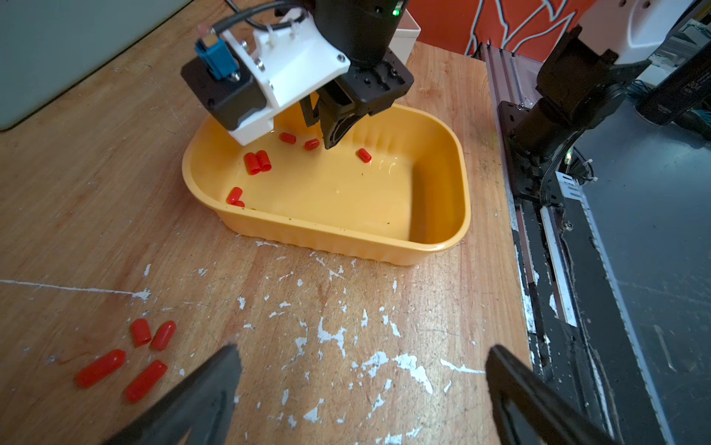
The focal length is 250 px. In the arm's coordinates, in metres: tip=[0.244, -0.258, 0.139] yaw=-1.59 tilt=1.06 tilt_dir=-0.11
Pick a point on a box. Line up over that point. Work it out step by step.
Box: pixel (346, 238)
Spot straight below the gripper: (333, 373)
Offset right in the picture ≈ 0.001 m
Offset up in the picture ≈ 0.083 m
Picture right, in the arm's axes = (cos(yaw), sin(yaw)) = (cos(-1.59), sin(-1.59)) = (-0.019, -1.000)
Picture up, in the arm's axes = (-sin(yaw), cos(yaw)) = (1.000, -0.019)
Move = offset right × picture right + offset up × picture up = 0.001 × (-0.019, -1.000) + 0.083 × (1.000, -0.019) = (0.083, -0.003) m
Target = tip + move = (0.244, -0.258) + (0.083, -0.003) = (0.327, -0.261) m
Length of the move = √(0.083² + (-0.003)²) = 0.083 m
Lined up before moving (within 0.02 m)? 0.083 ≥ 0.02, so no
